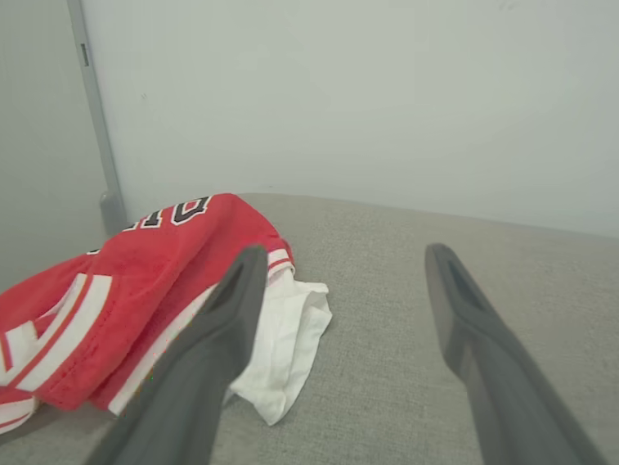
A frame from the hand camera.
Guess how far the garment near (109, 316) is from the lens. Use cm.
Around 24.7 centimetres.

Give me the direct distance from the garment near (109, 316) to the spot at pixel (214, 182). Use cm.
Approximately 58.1 centimetres.

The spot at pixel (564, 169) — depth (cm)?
Depth: 58.1 centimetres.

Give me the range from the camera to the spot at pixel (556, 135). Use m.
Close to 0.564 metres.

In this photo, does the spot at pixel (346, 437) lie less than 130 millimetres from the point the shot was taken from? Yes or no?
No

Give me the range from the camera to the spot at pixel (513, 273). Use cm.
36.2 centimetres, roughly.

